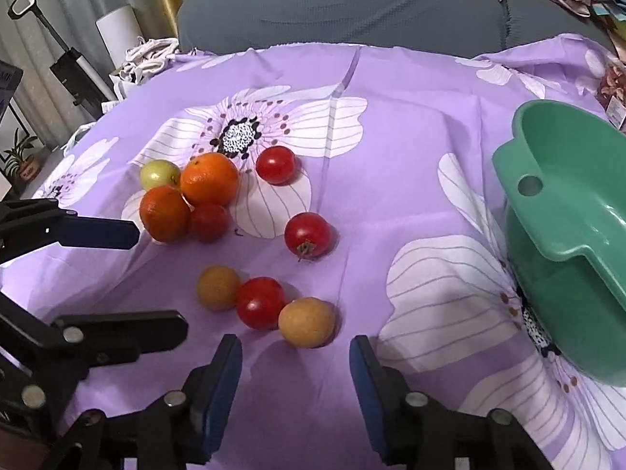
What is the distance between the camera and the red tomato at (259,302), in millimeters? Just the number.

146

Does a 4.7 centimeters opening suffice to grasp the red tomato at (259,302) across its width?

Yes.

